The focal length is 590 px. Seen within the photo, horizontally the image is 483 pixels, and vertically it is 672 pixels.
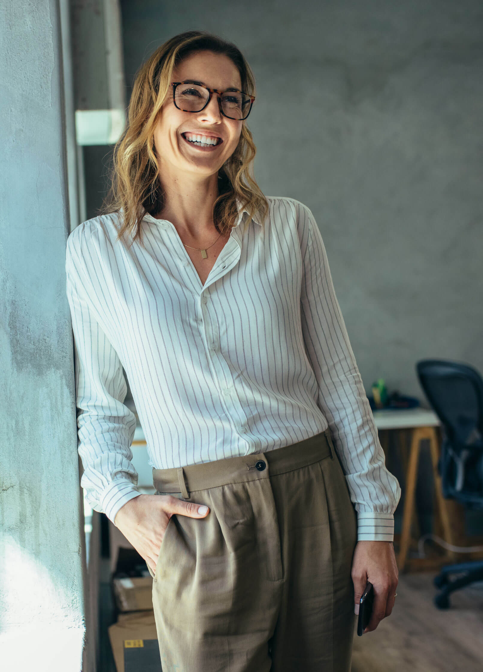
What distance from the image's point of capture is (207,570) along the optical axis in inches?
38.0

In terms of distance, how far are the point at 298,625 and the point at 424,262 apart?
3521 mm

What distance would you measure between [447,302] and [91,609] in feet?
11.2

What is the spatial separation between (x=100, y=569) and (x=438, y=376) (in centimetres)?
197

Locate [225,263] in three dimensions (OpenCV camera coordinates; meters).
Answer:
(-0.03, -0.13, 1.09)

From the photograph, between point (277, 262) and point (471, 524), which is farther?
point (471, 524)

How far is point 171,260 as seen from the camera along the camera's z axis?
108 cm

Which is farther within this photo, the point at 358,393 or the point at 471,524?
the point at 471,524

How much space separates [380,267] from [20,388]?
11.1ft

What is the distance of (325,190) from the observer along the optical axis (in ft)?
13.5

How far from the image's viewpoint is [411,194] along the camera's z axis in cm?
417

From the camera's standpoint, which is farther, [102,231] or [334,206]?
[334,206]

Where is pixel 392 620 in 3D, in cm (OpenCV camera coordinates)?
(73, 138, 286)

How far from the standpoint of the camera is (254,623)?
98 centimetres

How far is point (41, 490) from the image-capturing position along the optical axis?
3.81 feet

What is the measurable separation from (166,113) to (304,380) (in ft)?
1.86

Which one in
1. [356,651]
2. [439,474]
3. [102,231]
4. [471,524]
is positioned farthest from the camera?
[471,524]

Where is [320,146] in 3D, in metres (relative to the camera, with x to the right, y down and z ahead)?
(0.55, -1.33, 4.11)

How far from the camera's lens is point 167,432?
3.39 ft

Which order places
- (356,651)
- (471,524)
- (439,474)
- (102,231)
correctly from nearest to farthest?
(102,231) → (356,651) → (439,474) → (471,524)

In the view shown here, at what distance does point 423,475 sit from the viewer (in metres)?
4.12

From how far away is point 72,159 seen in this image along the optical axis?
216cm

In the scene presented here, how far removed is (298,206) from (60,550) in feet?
2.75
